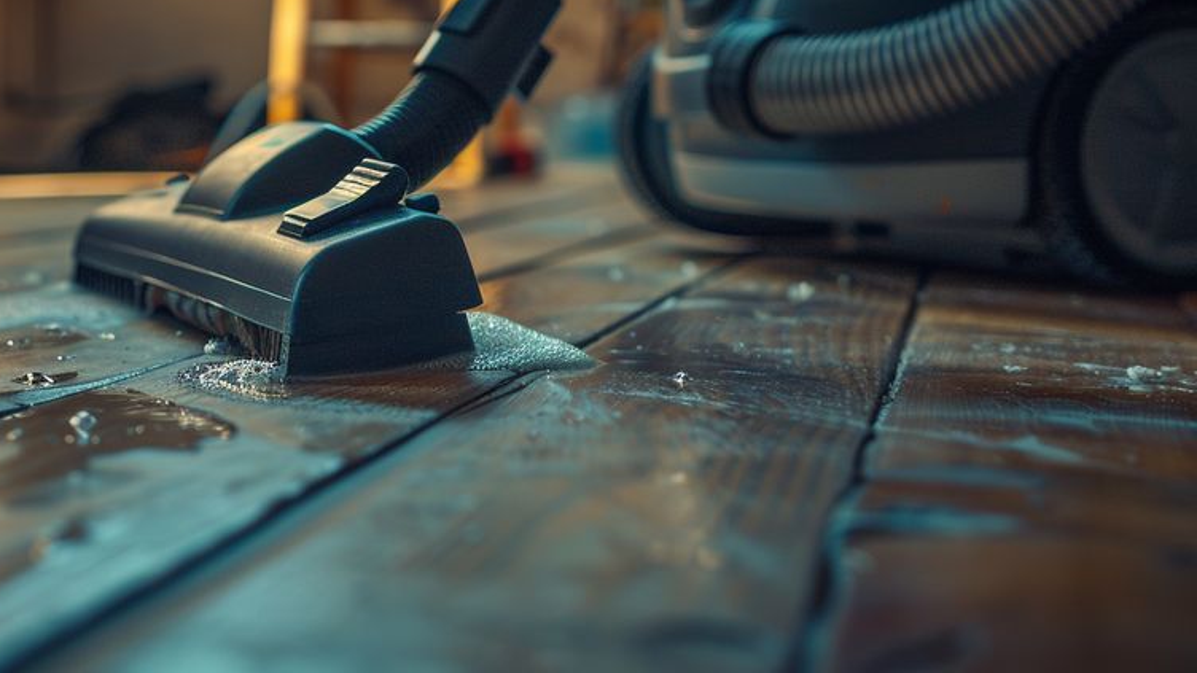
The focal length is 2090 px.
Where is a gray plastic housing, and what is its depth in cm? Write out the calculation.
Pixel: (285, 276)
Endpoints: (96, 213), (479, 301)
Apparent size = sqrt((479 - 96)**2 + (301 - 213)**2) = 393 px
Real size ~ 22.3 cm
Distance = focal length * real size / apparent size = 2090 * 22.3 / 393 = 118.6 cm
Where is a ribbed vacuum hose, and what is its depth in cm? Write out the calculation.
Pixel: (427, 126)
Endpoints: (381, 153), (475, 94)
Apparent size = sqrt((475 - 381)**2 + (153 - 94)**2) = 111 px
Real size ~ 7.0 cm
Distance = focal length * real size / apparent size = 2090 * 7.0 / 111 = 131.8 cm
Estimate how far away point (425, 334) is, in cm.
117.1
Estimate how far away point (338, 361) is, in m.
1.142
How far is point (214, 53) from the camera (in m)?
4.264
